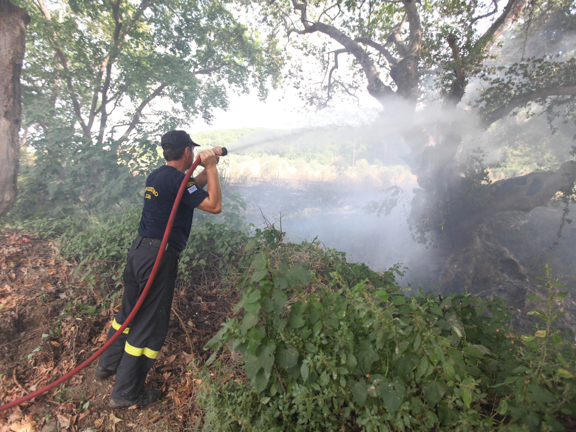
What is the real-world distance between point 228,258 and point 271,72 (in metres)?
10.4

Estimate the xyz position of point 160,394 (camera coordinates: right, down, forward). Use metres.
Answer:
(-1.25, 1.74, 2.57)

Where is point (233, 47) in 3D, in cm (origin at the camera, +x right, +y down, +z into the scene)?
(-226, -692, 1100)

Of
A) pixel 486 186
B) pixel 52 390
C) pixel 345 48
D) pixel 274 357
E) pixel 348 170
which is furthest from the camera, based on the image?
pixel 348 170

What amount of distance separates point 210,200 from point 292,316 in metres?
1.33

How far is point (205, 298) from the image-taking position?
393 cm

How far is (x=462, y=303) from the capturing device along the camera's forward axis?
8.34ft

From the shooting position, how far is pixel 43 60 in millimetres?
8971

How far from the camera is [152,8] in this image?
9342mm

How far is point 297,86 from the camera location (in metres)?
12.1

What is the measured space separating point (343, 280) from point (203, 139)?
19.5 metres

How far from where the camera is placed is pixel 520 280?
7.84 m

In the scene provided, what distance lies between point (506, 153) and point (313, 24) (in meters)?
9.93

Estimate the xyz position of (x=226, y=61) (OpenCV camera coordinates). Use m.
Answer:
(-2.59, -6.48, 11.18)

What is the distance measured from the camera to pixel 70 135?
651cm

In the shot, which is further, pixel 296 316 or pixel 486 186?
pixel 486 186

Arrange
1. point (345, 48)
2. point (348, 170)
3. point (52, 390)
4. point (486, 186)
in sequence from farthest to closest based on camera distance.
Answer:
point (348, 170) > point (345, 48) > point (486, 186) > point (52, 390)

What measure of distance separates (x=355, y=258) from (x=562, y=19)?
29.9 feet

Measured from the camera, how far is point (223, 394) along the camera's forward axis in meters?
1.99

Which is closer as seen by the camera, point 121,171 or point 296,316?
point 296,316

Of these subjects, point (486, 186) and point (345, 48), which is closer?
point (486, 186)

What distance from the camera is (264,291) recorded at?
72.0 inches

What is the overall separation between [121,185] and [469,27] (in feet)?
31.1
